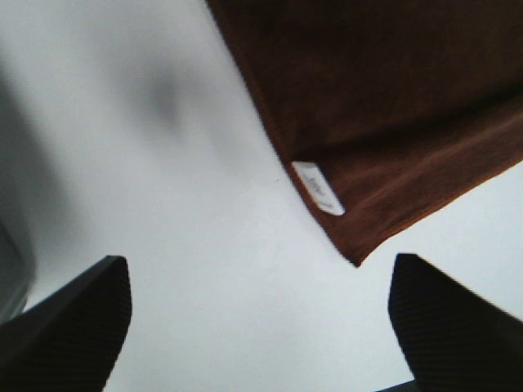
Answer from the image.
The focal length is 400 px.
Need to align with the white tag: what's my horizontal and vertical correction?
27 millimetres right, 1 millimetre up
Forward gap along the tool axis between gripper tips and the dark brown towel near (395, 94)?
95 millimetres
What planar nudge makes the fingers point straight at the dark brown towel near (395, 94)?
67 millimetres right, 41 millimetres up
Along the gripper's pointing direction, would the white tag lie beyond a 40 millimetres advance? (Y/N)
Y
